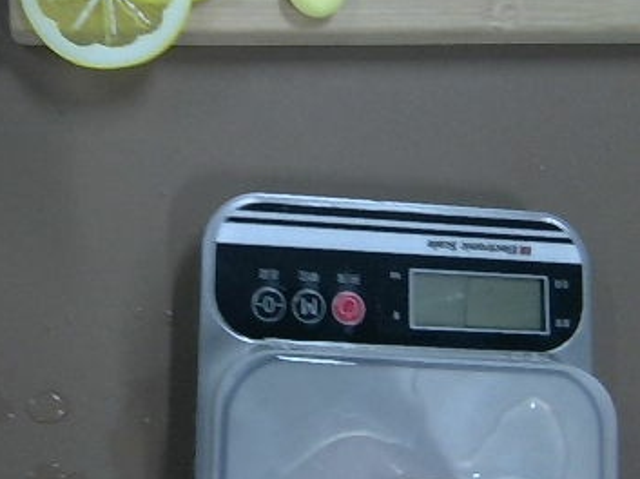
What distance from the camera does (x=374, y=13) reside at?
0.318 metres

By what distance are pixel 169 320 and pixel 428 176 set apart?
4.58 inches

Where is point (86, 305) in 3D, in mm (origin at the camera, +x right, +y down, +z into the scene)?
(-84, 24, 298)

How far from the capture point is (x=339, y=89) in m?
0.330

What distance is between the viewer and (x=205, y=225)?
31.2 centimetres

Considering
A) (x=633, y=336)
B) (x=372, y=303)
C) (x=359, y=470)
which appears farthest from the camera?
(x=633, y=336)

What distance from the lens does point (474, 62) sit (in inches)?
13.70

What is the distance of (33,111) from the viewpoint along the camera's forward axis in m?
0.296

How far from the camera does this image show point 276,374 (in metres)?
0.278

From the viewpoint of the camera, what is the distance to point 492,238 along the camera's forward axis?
32.2 cm

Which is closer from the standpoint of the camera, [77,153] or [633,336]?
[77,153]

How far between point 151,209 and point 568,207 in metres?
0.169

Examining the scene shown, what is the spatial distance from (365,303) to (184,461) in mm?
87

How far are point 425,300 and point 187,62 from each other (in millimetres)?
124

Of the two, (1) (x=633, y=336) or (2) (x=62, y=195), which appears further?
(1) (x=633, y=336)

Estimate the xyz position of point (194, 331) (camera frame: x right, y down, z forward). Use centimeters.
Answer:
(-4.6, 3.4, 30.8)

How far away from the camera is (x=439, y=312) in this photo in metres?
0.314

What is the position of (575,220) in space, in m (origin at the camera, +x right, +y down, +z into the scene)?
(0.103, -0.008, 0.357)

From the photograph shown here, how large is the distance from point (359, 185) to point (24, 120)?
0.423 feet

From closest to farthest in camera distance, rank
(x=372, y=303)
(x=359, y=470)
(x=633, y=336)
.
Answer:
(x=359, y=470) < (x=372, y=303) < (x=633, y=336)

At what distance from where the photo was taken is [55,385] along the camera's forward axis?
0.293 m

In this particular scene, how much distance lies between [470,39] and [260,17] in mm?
87

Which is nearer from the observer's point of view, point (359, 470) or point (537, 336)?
point (359, 470)
